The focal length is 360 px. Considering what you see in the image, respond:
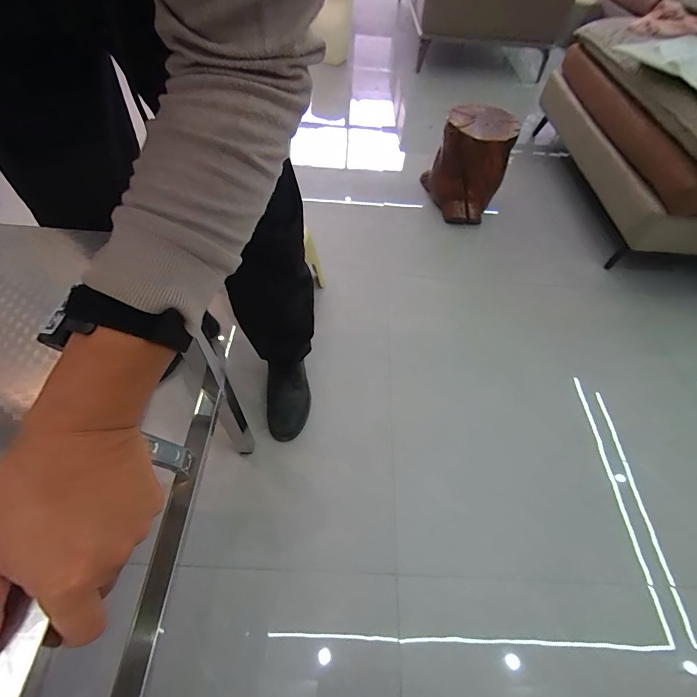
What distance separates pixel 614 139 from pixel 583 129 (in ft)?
0.46

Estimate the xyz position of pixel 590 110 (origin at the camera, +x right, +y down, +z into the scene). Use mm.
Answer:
(803, -787, 1201)

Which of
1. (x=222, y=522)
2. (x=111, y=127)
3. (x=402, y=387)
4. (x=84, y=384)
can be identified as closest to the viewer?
(x=84, y=384)

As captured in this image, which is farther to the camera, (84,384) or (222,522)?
(222,522)

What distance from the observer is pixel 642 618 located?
0.63 m

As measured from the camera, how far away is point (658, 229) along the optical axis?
3.516 ft

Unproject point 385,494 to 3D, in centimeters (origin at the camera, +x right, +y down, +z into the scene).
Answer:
(8.1, 31.6, 78.4)

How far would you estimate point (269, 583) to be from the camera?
2.278 ft

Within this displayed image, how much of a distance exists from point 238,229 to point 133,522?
0.19 m

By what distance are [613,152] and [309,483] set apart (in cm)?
131.3

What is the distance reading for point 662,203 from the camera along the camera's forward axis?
0.97 meters

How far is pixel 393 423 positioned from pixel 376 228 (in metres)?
1.02

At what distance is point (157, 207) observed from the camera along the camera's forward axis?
213 mm

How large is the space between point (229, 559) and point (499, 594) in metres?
0.51

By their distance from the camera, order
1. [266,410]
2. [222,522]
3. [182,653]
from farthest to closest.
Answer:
[266,410] > [222,522] > [182,653]

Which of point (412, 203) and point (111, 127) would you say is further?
point (412, 203)

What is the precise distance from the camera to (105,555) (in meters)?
0.20

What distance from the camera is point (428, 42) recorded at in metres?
1.77

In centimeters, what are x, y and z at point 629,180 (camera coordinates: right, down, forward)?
(82.7, -49.3, 106.8)

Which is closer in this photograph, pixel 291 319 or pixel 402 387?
pixel 291 319

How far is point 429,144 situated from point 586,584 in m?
1.88

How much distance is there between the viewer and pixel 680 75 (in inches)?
36.77

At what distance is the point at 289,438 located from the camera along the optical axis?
81.9 centimetres
